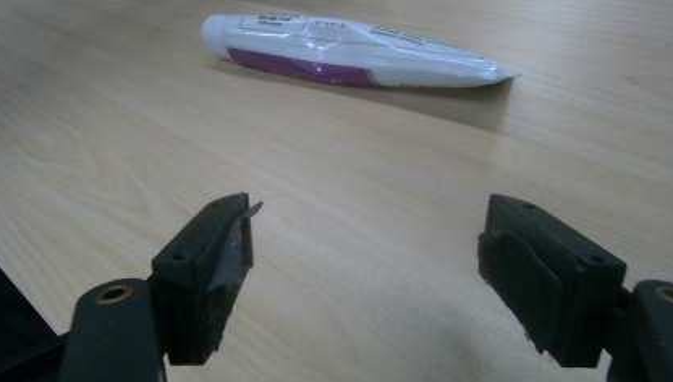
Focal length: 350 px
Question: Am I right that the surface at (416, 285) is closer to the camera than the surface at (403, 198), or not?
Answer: Yep.

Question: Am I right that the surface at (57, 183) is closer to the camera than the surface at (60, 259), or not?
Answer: Nope.

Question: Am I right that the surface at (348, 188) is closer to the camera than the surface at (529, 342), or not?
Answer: Nope.

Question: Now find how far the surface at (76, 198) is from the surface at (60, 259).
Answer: 1.5 inches.

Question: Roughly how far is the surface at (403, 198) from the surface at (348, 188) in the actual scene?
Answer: 1.1 inches.

